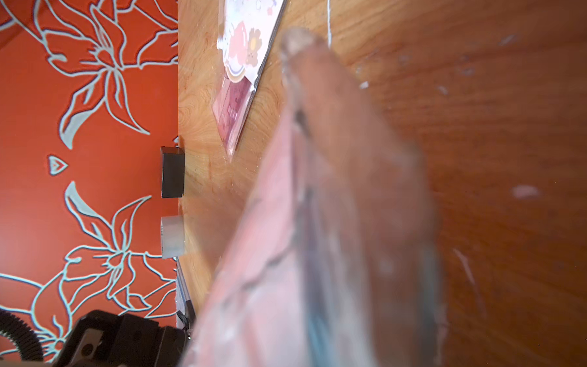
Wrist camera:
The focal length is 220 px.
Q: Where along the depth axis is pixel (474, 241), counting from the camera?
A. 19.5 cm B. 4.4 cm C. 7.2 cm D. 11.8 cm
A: C
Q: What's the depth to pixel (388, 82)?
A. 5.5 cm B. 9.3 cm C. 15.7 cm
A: B
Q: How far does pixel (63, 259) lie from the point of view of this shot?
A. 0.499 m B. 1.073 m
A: A
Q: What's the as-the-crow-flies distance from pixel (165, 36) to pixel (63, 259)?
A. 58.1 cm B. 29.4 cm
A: A
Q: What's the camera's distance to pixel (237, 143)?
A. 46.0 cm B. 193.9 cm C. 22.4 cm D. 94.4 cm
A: C
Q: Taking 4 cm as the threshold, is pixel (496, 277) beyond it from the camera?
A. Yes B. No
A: A
